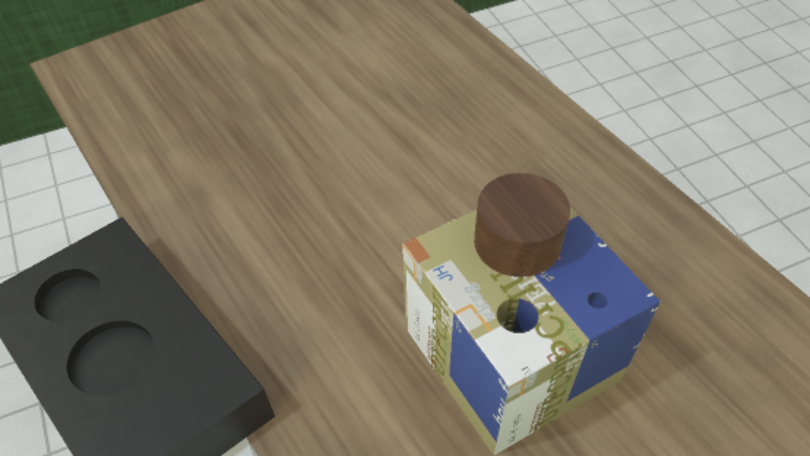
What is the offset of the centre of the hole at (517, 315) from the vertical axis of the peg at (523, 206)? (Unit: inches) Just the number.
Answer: 1.4
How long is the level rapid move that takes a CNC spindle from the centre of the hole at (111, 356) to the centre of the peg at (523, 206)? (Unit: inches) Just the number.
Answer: 6.7
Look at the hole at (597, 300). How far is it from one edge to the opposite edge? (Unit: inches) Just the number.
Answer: 0.3
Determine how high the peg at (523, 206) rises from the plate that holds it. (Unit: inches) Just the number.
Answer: 0.8
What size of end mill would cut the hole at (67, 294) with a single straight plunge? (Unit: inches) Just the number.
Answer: 1.1
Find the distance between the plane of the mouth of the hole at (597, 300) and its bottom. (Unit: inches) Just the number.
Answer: 0.2
